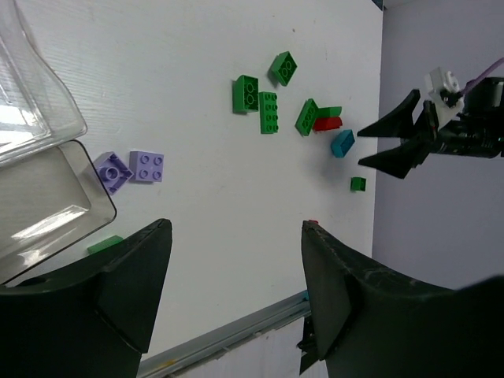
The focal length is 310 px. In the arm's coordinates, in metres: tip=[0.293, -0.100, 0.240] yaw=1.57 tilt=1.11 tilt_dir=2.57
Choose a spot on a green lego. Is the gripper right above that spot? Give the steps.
Green lego: at (246, 87)
Where the gripper would land: (73, 204)
Error right in the image ~ 0.215 m
Error up in the image ~ 0.156 m
Image right, in the arm's axes = (cos(yaw), sin(yaw)) = (cos(1.57), sin(1.57)) = (0.001, 1.000)
Image up, in the arm's axes = (-sin(yaw), cos(yaw)) = (-1.000, 0.001)
Move = error right * image right + error up * image up = 0.215 * (0.001, 1.000) + 0.156 * (-1.000, 0.001) = (-0.156, 0.215) m
Target = tip + move = (0.293, -0.100) + (-0.156, 0.215) = (0.137, 0.115) m
Length of the move = sqrt((-0.156)**2 + 0.215**2) = 0.266 m
Lined up (within 0.02 m)? 0.266 >= 0.02, so no
